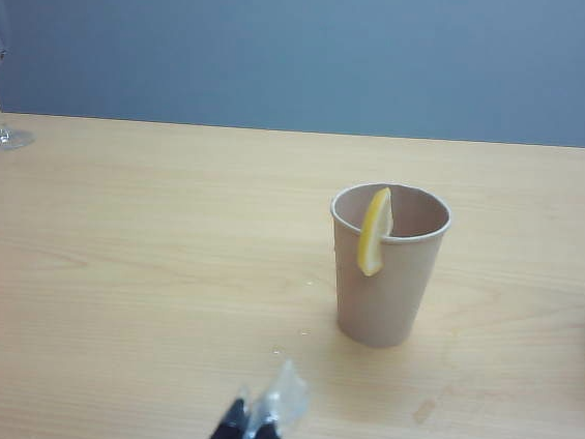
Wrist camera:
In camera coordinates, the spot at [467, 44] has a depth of 24.5 inches.
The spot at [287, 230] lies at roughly 17.7 inches from the camera.
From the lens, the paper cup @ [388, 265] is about 10.7 inches away.
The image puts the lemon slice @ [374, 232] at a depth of 9.4 inches.
